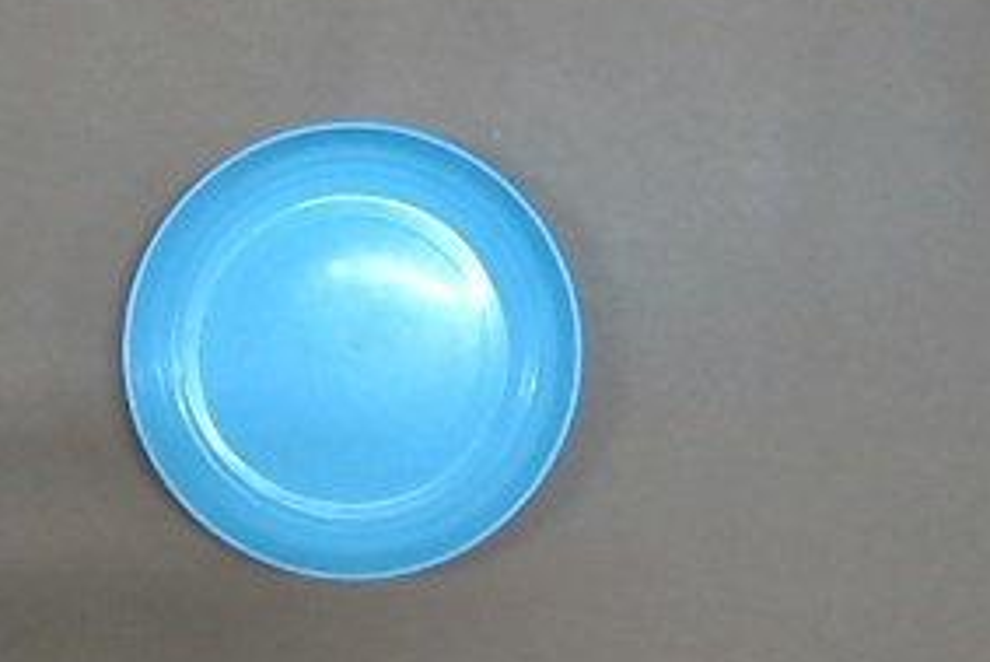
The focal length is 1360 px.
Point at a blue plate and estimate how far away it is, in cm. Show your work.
Position in the image: (355, 327)
Edge pixels: (351, 124), (351, 579)
Size in the image = 579 - 124 = 455 px
Actual size: about 19.7 cm
Depth = focal length * actual size / size in the image = 1360 * 19.7 / 455 = 58.9 cm
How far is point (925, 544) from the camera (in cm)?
60.8
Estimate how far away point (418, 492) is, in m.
0.599
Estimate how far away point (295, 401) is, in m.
0.601
